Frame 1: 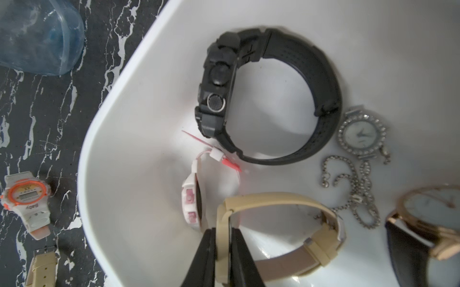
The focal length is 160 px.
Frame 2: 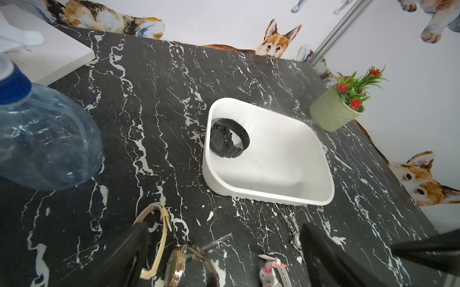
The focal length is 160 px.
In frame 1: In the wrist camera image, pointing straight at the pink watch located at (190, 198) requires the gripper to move up.
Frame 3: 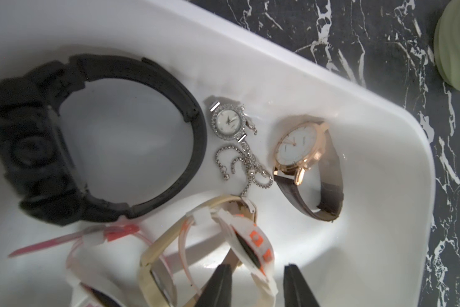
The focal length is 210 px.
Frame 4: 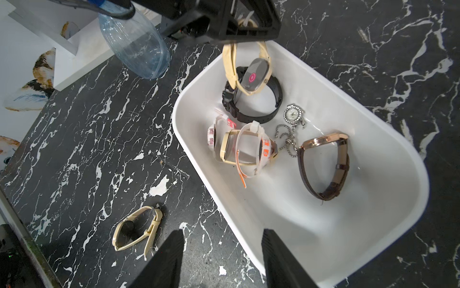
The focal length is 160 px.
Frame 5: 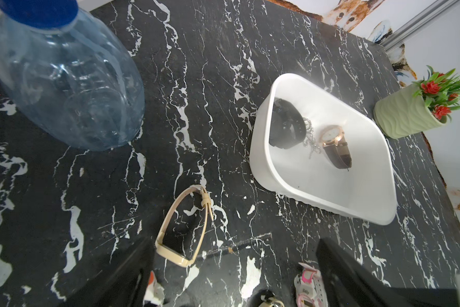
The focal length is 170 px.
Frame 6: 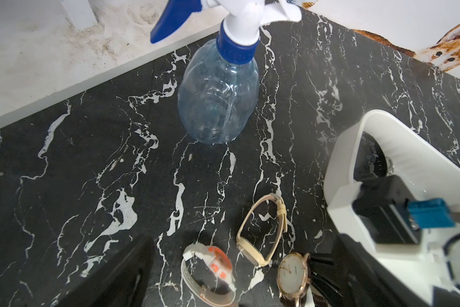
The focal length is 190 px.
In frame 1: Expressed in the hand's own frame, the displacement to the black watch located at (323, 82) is 2 inches to the right, 3 inches up and 2 inches forward.
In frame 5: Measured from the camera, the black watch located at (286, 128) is 9 inches away.
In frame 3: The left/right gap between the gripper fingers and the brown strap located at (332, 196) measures 2 inches to the right.
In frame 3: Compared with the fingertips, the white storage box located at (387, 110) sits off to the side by 3 inches to the right.
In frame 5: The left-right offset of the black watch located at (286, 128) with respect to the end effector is 3 inches to the right.
